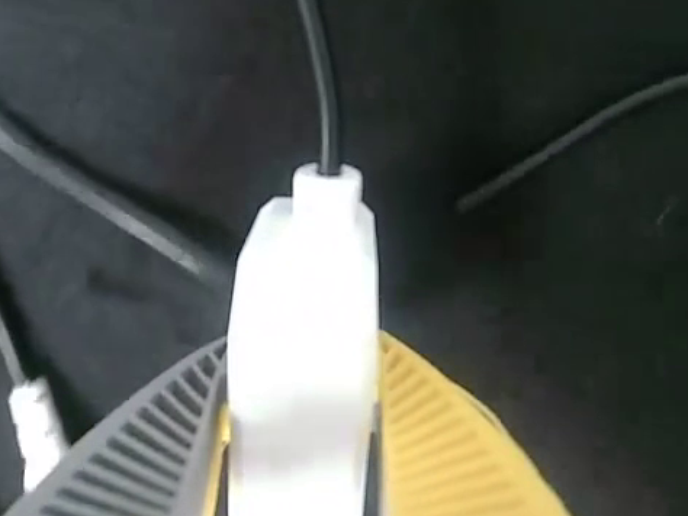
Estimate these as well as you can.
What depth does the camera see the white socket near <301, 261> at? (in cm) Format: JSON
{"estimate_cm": 9.8}

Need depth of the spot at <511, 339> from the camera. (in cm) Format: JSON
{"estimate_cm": 13.6}

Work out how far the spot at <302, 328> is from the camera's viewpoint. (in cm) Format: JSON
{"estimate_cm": 9.7}

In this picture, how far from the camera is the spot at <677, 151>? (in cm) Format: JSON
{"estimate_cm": 12.4}

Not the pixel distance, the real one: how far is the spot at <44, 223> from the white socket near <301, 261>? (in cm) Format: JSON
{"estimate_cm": 6.8}

